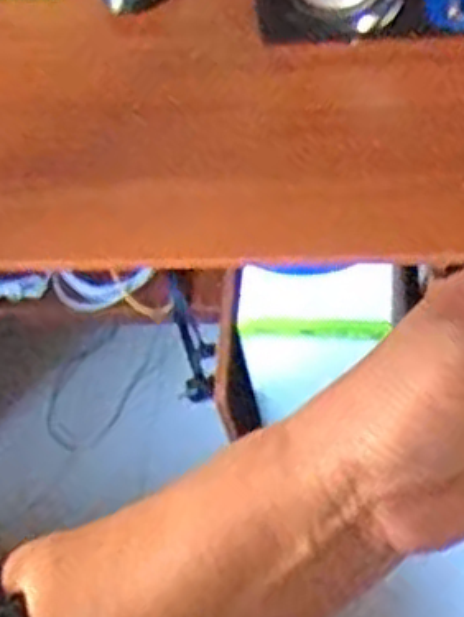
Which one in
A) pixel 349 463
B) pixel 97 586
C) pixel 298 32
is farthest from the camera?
pixel 298 32

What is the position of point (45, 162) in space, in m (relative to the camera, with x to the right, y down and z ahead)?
(-0.170, -0.134, 0.960)

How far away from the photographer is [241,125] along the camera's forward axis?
3.026 feet

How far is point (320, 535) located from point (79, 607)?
0.286 ft

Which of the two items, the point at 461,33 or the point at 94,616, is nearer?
the point at 94,616

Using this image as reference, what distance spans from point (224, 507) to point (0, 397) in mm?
1290

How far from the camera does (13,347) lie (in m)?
1.564

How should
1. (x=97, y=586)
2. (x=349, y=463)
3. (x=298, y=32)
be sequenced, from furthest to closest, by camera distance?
(x=298, y=32), (x=97, y=586), (x=349, y=463)

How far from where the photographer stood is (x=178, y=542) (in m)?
0.365

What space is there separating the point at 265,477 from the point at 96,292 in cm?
98.0

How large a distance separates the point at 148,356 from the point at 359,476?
51.79 inches

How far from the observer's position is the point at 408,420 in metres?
0.323

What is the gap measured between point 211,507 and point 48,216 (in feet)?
2.109

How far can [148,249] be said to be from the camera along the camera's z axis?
95.5cm

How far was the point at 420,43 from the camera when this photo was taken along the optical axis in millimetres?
920

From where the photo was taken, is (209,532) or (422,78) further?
(422,78)

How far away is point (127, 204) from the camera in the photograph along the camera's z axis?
960mm

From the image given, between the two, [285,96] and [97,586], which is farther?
[285,96]

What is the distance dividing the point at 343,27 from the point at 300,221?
0.585ft

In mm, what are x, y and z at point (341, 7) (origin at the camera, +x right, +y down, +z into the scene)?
(96, -265, 903)

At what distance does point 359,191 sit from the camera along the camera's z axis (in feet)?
3.115

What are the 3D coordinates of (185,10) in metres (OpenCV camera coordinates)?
(-0.047, -0.297, 1.032)

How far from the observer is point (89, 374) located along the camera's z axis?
163.0cm
